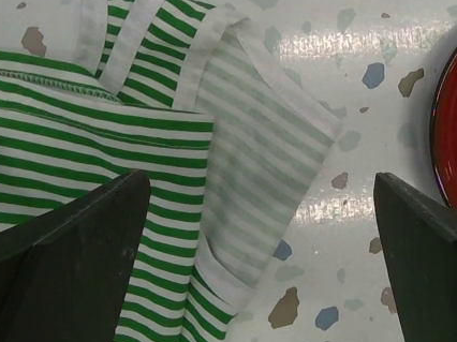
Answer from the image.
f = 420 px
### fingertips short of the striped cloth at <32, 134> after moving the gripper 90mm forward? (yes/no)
no

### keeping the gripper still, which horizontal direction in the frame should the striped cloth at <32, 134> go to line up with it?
right

